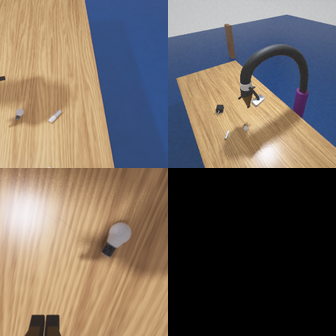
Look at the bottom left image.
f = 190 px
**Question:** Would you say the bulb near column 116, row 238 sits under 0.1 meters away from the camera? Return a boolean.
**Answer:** false

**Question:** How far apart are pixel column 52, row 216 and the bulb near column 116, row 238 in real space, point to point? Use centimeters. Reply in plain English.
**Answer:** The estimated distance from the bulb near column 116, row 238 to pixel column 52, row 216 is 7.6 centimeters.

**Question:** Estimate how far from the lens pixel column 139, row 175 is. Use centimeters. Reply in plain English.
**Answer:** Pixel column 139, row 175 has a depth from the camera of 21.0 centimeters.

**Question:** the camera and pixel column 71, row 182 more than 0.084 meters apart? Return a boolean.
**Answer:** true

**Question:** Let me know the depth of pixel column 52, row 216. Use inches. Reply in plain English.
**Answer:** Relative to the camera, pixel column 52, row 216 sits at a depth of 8.6 inches.

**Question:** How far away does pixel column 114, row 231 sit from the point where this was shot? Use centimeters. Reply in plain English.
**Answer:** Looking through the camera, pixel column 114, row 231 is about 20.9 centimeters away.

